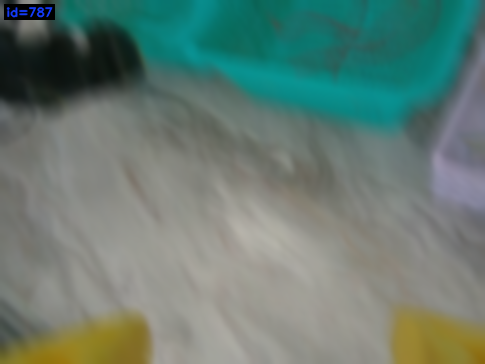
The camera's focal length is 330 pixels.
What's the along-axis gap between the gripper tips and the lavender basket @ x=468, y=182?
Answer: 15.2 cm
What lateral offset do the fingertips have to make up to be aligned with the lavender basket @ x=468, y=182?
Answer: Right 14.7 cm
